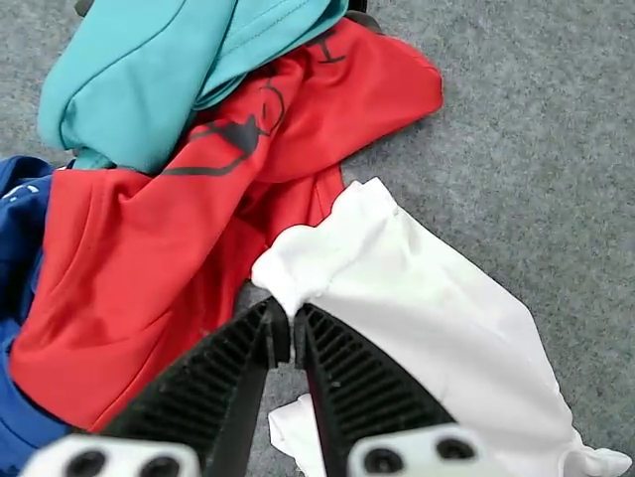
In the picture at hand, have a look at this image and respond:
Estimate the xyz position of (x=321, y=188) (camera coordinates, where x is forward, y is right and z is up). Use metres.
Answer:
(0.278, 0.010, 0.028)

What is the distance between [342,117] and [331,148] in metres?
0.019

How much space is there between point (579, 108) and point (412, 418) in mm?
284

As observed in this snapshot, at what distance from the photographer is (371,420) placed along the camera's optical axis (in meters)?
0.085

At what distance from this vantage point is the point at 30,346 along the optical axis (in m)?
0.190

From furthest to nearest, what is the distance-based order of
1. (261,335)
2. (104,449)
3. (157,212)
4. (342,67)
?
(342,67)
(157,212)
(261,335)
(104,449)

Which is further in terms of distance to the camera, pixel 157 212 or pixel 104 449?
pixel 157 212

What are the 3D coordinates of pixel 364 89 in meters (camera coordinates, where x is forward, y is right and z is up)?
(0.253, 0.033, 0.081)

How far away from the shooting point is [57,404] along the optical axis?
19.5 centimetres

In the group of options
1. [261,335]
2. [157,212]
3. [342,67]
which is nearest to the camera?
[261,335]

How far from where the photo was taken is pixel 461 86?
291 millimetres

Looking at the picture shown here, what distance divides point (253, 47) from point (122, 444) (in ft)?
0.648

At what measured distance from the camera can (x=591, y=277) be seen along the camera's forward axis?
0.285 m

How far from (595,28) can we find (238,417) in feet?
1.098

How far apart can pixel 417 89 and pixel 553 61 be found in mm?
109

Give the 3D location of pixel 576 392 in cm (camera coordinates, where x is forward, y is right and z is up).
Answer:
(27.9, 16.8, -9.8)

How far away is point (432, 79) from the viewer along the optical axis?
0.255 meters

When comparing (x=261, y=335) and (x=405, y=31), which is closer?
(x=261, y=335)

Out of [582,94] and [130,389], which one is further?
[582,94]

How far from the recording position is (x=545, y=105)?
291mm

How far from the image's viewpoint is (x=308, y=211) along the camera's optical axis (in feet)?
0.904

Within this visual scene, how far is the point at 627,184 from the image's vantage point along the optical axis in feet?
0.949

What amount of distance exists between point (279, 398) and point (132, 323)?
0.111 meters
